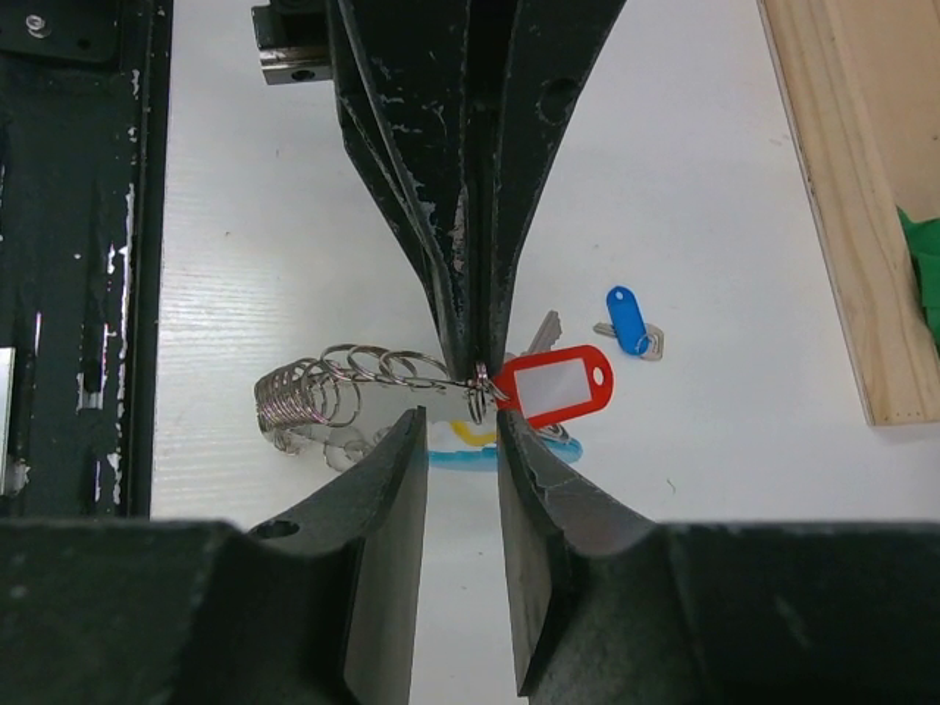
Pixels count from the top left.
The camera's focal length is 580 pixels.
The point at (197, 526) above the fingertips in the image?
No.
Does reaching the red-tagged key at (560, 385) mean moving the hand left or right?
Right.
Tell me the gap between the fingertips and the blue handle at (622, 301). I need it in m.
0.262 m.
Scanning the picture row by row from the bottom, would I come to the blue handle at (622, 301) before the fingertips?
No.
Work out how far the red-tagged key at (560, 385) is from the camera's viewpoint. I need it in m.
0.173 m.
